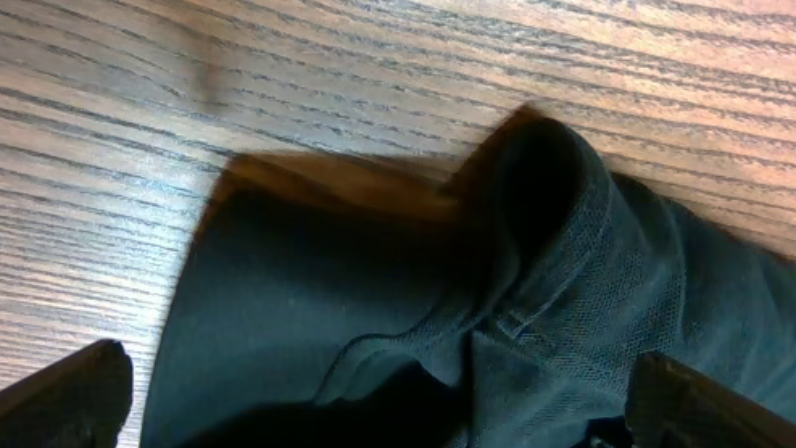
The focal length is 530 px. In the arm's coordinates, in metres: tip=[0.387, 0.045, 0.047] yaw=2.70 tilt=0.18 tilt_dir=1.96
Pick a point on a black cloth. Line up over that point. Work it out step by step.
Black cloth: pixel (385, 345)
Where the gripper would land: (352, 198)
Gap right in the image ≈ 0.007 m
Gap up in the image ≈ -0.039 m
Image right, in the arm's axes = (cos(yaw), sin(yaw)) = (cos(2.70), sin(2.70)) = (-0.904, 0.427)
Image up, in the arm's axes = (-sin(yaw), cos(yaw)) = (-0.427, -0.904)
Move = gap right × image right + gap up × image up = 0.007 × (-0.904, 0.427) + (-0.039) × (-0.427, -0.904) = (0.010, 0.038) m
New position = tip + move = (0.387, 0.045) + (0.010, 0.038) = (0.397, 0.083) m
Distance to move = √(0.010² + 0.038²) = 0.039 m
Lined up before the move (within 0.02 m)? 0.039 ≥ 0.02, so no
